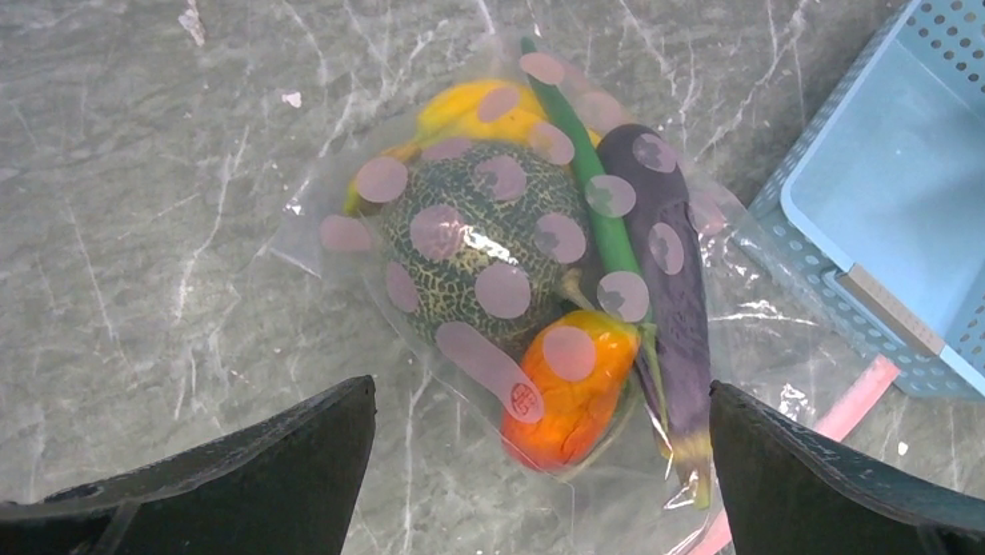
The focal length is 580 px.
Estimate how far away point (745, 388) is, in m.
0.41
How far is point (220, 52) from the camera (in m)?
0.37
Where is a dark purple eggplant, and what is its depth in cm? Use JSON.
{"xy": [637, 156], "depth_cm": 30.2}
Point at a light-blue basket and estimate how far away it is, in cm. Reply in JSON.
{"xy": [932, 206], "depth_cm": 48.0}
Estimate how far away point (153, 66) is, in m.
0.36
